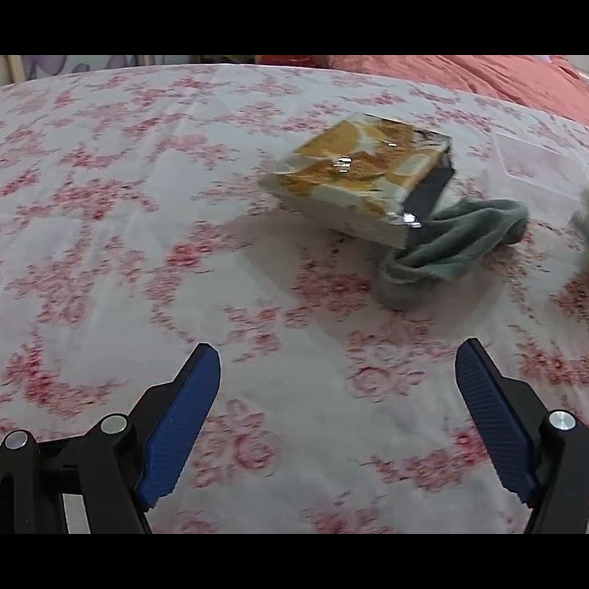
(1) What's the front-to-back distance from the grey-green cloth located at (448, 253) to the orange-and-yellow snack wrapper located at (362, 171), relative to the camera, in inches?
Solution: 1.3 inches.
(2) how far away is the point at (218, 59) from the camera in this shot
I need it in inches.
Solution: 77.9 inches.
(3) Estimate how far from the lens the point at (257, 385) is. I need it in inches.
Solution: 6.2 inches.
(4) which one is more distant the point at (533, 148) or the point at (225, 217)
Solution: The point at (533, 148).
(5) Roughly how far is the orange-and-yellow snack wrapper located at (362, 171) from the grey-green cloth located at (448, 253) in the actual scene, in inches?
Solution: 2.8 inches.
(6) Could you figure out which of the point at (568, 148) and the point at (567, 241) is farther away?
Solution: The point at (568, 148).
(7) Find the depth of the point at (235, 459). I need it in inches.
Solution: 5.4 inches.
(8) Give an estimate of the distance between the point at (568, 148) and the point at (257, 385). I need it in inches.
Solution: 16.3 inches.
